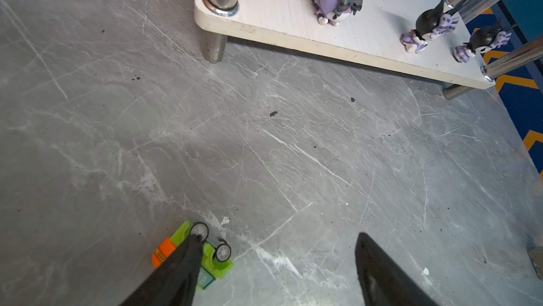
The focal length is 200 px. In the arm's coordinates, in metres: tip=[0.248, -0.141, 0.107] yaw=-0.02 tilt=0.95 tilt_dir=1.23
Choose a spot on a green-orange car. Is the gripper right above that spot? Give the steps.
Green-orange car: at (212, 257)
Spot straight below the gripper: (231, 237)
Offset right in the picture ≈ -0.019 m
Offset up in the picture ≈ -0.010 m
Picture right, in the arm's axes = (cos(yaw), sin(yaw)) = (cos(-0.02), sin(-0.02)) = (1.000, -0.020)
Picture up, in the arm's axes = (-sin(yaw), cos(yaw)) = (0.020, 1.000)
Move = offset right × picture right + offset up × picture up = -0.019 × (1.000, -0.020) + (-0.010) × (0.020, 1.000) = (-0.019, -0.010) m
New position = tip + move = (0.248, -0.141) + (-0.019, -0.010) = (0.229, -0.151) m
Distance to move = √((-0.019)² + (-0.010)²) = 0.021 m
Lined up (within 0.02 m)? 0.021 ≥ 0.02, so no
